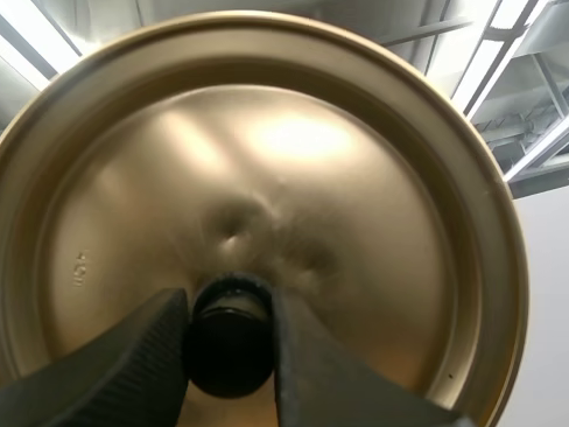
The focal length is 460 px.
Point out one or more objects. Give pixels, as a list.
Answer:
- lid (238, 182)

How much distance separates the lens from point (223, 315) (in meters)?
0.118

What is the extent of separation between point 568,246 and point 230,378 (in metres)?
0.419

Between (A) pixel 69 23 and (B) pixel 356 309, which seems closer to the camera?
(B) pixel 356 309

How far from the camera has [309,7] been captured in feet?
6.463

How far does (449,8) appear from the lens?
2128 mm

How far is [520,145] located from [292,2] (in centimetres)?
327.8

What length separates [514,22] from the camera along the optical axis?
2054 mm

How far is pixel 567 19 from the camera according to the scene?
236.4 cm

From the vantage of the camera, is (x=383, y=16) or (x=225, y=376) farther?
(x=383, y=16)

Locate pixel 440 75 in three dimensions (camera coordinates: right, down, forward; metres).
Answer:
(0.912, -0.812, 2.626)

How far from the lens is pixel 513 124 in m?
4.253

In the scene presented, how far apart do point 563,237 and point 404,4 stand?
75.59 inches

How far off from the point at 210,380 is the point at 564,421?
15.79 inches

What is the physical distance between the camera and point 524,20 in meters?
2.027

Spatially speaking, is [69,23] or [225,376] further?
[69,23]

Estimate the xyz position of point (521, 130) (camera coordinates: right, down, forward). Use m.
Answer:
(2.245, -0.791, 4.256)

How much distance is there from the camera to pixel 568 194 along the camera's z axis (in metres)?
0.439
